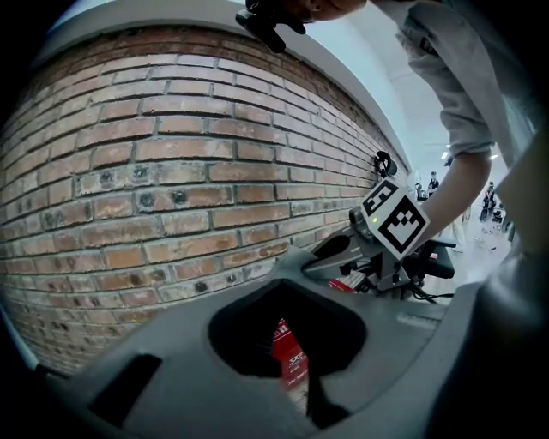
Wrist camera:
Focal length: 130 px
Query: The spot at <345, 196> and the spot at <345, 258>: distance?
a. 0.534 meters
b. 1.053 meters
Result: a. 0.534 meters
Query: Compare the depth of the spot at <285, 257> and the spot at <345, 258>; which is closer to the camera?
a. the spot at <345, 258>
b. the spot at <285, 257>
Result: a. the spot at <345, 258>
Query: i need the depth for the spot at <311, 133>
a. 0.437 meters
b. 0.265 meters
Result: a. 0.437 meters
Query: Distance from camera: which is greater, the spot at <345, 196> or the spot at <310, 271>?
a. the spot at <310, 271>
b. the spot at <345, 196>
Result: b. the spot at <345, 196>
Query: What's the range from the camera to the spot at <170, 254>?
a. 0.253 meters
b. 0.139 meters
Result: a. 0.253 meters
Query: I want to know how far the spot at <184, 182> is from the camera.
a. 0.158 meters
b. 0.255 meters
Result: b. 0.255 meters
